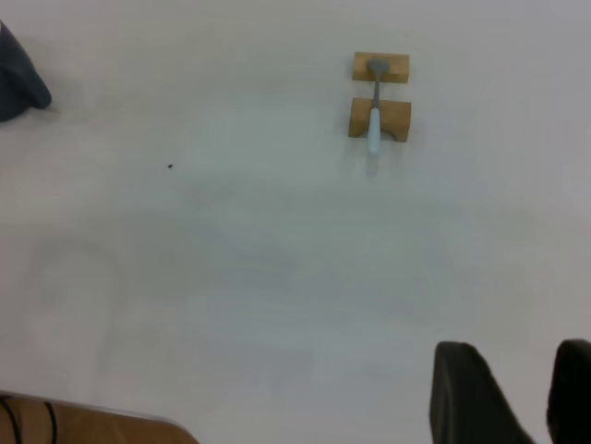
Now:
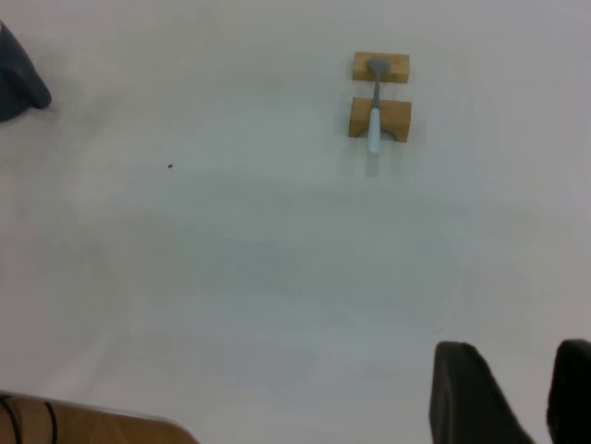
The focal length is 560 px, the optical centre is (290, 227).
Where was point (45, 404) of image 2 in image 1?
[45, 404]
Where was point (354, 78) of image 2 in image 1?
[354, 78]
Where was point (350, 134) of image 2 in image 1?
[350, 134]
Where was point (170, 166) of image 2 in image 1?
[170, 165]
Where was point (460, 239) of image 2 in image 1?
[459, 239]
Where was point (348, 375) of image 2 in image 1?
[348, 375]
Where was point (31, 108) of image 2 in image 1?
[31, 108]
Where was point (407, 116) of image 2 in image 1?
[407, 116]
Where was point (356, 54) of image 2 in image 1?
[356, 54]
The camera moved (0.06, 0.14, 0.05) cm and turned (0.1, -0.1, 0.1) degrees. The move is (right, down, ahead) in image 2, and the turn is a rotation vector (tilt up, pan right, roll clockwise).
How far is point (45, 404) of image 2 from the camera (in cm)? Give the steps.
Same point in image 1: (45, 404)
Lens distortion: small
Without the rotation = (45, 404) rotated by (-0.1, 0.1, -0.1) degrees = (46, 405)
Disparity in x = 46 - 45 = 1 px, too small to triangulate
Depth ~ 45.7 cm
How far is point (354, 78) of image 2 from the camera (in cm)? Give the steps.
Same point in image 1: (354, 78)
Lens distortion: small
Without the rotation = (354, 78) rotated by (-0.1, 0.1, -0.1) degrees = (355, 79)
Disparity in x = 355 - 354 = 1 px, too small to triangulate
Depth ~ 62.5 cm
